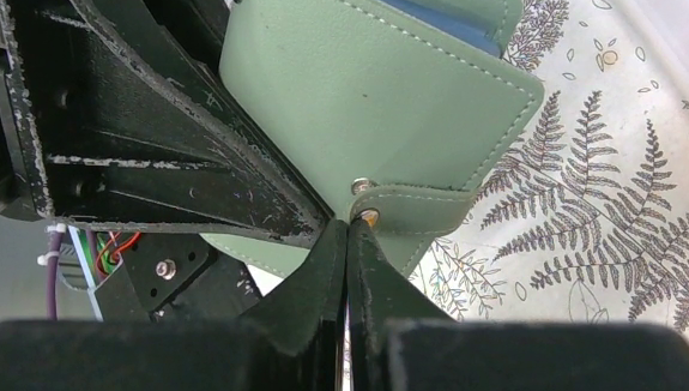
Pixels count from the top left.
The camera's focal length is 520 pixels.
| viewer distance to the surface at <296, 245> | 6.4in |
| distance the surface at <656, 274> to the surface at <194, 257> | 10.7in |
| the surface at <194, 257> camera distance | 14.0in |
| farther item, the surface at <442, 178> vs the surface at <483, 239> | The surface at <483, 239> |
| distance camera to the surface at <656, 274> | 9.3in |
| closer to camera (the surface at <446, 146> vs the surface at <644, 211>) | The surface at <446, 146> |
